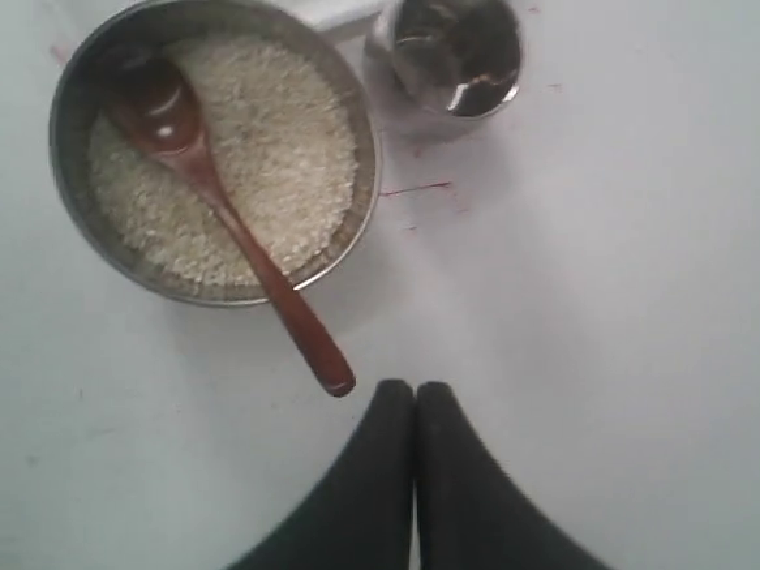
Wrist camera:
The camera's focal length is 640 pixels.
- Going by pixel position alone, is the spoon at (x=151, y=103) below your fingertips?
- No.
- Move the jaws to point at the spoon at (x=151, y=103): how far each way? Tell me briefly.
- Roughly 114 mm to the left and 46 mm up.
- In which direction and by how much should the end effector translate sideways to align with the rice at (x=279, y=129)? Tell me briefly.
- About 63 mm to the left, I think.
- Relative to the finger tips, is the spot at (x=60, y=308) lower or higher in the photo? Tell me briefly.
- The spot at (x=60, y=308) is higher in the photo.
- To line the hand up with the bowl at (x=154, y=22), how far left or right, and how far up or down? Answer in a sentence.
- Slide 109 mm to the left and 79 mm up.
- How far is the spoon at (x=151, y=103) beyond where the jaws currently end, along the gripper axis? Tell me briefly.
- Roughly 196 mm ahead of the tips.
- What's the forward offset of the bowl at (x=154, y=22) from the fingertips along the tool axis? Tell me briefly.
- 198 mm forward.
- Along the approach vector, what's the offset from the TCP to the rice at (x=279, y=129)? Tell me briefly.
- About 216 mm, forward only.
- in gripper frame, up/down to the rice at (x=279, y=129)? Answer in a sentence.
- I'd say 33 mm up.
